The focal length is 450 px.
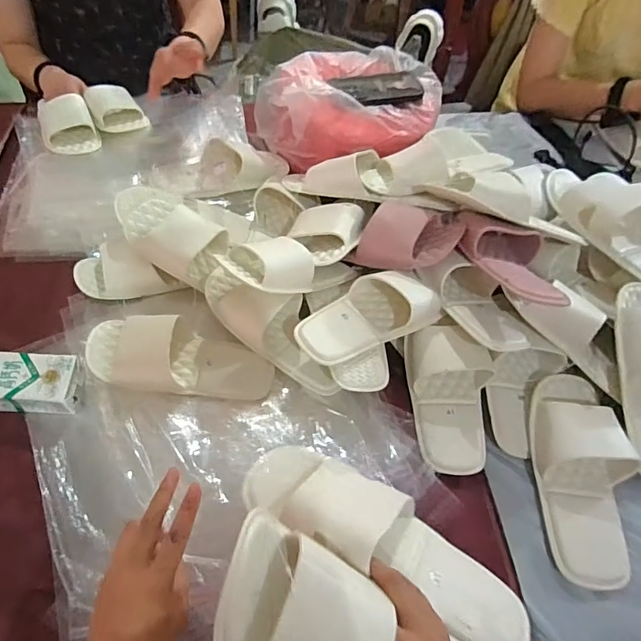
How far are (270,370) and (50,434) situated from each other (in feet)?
0.912

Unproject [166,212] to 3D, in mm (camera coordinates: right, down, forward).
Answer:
(-219, -149, 620)

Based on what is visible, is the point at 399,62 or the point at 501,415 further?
the point at 399,62

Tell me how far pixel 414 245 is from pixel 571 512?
364mm

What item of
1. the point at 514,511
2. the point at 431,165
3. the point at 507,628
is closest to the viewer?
the point at 507,628

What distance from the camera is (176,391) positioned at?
522 millimetres

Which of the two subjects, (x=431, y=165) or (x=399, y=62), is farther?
(x=399, y=62)

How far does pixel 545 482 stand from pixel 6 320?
0.721 m

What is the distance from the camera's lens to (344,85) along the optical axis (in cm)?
80.8

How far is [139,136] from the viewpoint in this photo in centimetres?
82.2

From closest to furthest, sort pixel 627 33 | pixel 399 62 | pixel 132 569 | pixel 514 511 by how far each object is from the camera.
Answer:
pixel 132 569 → pixel 514 511 → pixel 399 62 → pixel 627 33

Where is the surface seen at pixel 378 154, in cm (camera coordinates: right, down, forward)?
(8.3, -25.3, 73.5)

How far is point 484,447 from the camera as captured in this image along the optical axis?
1.864 ft

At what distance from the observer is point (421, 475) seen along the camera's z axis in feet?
1.749

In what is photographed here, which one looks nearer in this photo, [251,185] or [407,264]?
[407,264]

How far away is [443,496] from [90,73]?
1.063 m

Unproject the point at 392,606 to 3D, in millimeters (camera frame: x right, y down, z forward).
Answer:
(53, 218, 334)

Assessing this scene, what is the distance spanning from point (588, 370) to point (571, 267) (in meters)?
0.175

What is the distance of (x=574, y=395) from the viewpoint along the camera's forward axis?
614 millimetres

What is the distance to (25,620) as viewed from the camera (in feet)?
1.257

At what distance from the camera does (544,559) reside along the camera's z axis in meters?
0.514

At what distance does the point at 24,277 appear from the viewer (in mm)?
610

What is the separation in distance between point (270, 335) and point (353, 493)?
10.02 inches
